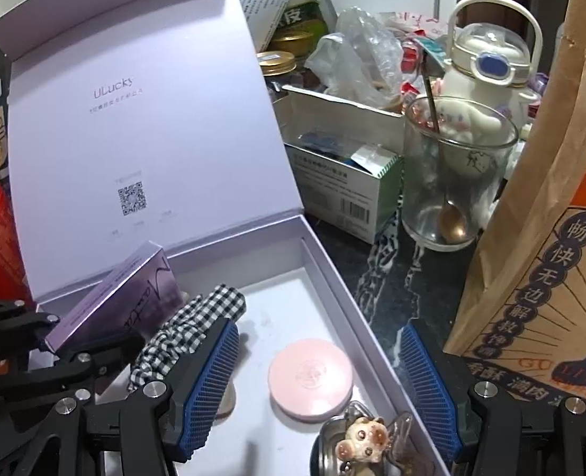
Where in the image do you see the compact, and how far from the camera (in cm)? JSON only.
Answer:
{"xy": [310, 379], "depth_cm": 17.5}

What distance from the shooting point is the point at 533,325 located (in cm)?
10.8

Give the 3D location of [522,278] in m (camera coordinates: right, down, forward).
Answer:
(0.084, 0.015, 0.098)

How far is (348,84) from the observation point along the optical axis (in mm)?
283

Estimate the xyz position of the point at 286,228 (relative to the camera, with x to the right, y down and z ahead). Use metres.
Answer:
(-0.004, -0.007, 0.226)

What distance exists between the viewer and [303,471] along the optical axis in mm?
154

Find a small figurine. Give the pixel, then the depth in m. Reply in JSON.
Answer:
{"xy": [364, 458], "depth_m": 0.105}

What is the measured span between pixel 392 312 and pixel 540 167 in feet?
0.495

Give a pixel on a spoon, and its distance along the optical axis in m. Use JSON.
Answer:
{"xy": [451, 223], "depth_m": 0.236}

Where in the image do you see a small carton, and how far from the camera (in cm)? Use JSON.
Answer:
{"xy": [343, 188], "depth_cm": 25.2}

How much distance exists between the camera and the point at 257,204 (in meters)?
0.217

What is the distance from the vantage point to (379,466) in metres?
0.107

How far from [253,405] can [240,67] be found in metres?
0.232

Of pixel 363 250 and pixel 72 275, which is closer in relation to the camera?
pixel 72 275

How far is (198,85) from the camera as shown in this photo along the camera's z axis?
21.0cm

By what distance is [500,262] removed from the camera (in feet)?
0.489

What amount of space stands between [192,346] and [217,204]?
95 mm

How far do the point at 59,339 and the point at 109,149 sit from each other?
0.442ft

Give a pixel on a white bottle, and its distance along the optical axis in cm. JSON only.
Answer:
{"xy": [486, 61], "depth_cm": 21.4}

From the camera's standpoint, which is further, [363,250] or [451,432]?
[363,250]

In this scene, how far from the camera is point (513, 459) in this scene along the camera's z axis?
4.5cm

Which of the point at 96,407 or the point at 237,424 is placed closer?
the point at 96,407
